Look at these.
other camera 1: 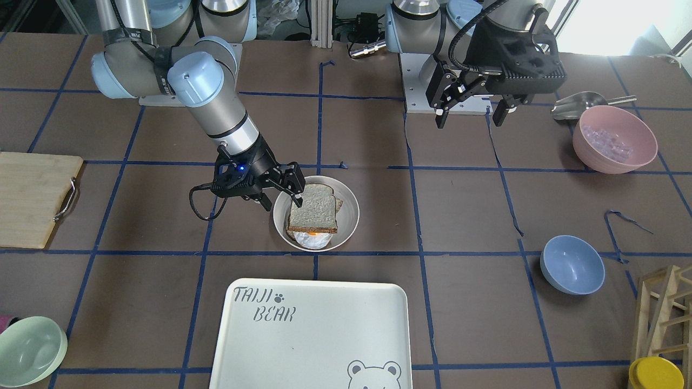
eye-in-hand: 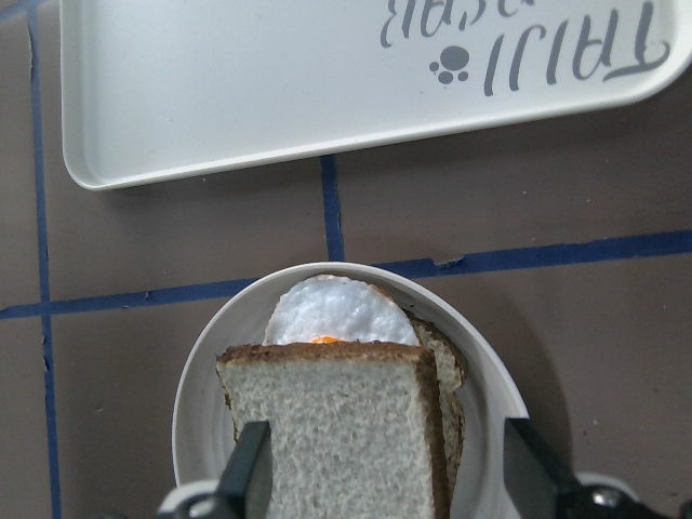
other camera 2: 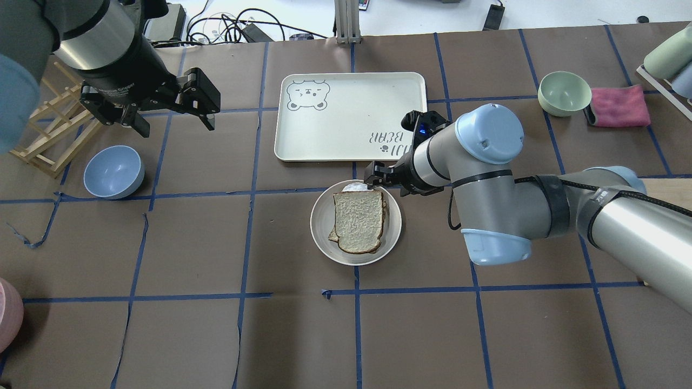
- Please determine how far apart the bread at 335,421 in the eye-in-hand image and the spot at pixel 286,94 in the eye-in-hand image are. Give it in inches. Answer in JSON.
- {"estimate_in": 7.3}
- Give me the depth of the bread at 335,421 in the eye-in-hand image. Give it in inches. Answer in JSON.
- {"estimate_in": 9.0}
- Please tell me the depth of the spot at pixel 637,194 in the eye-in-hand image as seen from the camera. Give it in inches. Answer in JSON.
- {"estimate_in": 8.8}
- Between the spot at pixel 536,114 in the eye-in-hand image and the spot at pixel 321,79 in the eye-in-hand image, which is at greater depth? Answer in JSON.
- {"estimate": "spot at pixel 321,79 in the eye-in-hand image"}
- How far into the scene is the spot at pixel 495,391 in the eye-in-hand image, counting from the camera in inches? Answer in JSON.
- {"estimate_in": 9.0}
